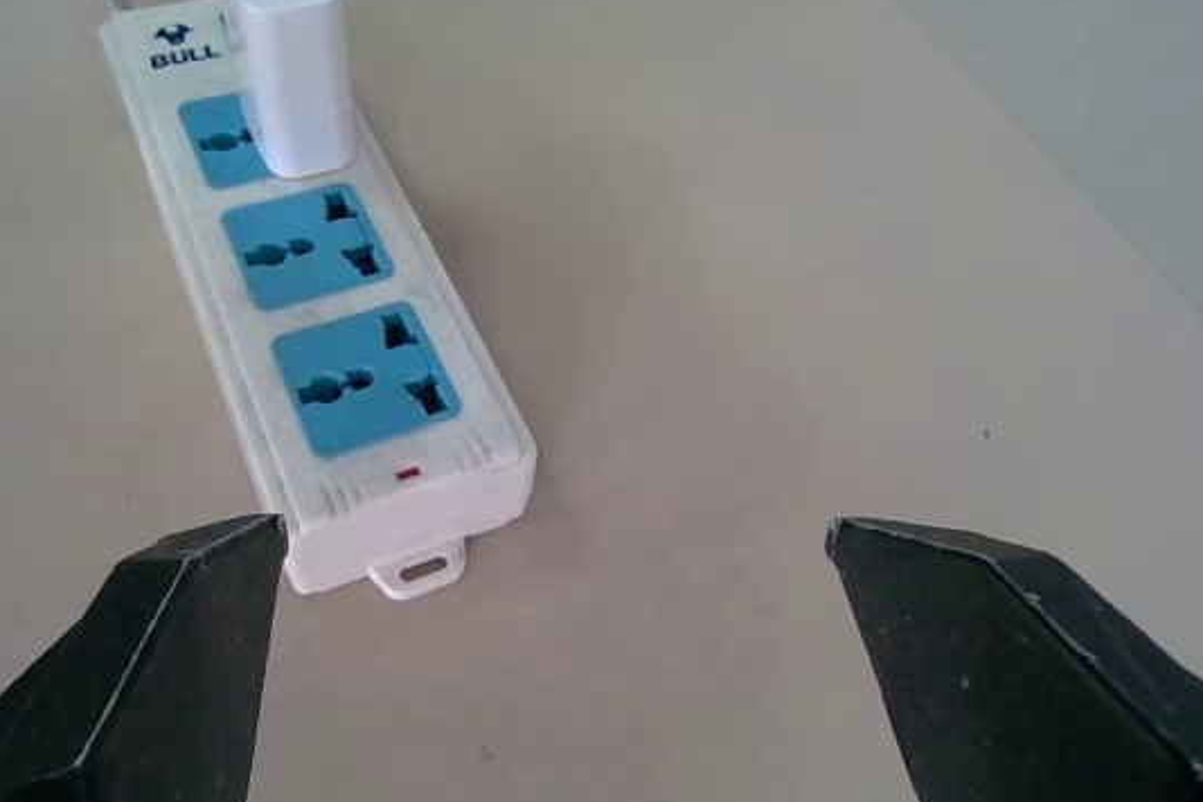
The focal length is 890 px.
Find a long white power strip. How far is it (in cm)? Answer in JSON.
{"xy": [381, 433], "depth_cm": 19.2}
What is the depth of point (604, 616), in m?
0.212
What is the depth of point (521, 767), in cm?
19.0
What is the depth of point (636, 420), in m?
0.244
